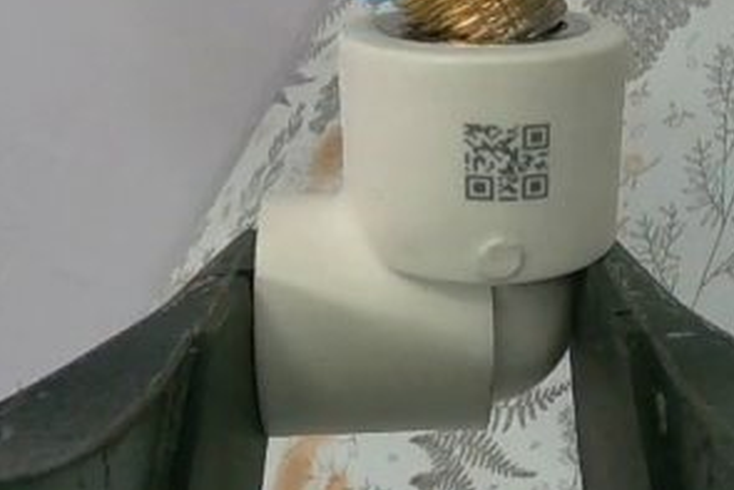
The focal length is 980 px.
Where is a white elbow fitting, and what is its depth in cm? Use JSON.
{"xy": [414, 287], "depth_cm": 12.3}
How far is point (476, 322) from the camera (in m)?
0.122
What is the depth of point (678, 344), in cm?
9.8
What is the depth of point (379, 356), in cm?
12.2
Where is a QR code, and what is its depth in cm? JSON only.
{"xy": [503, 162], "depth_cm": 11.5}
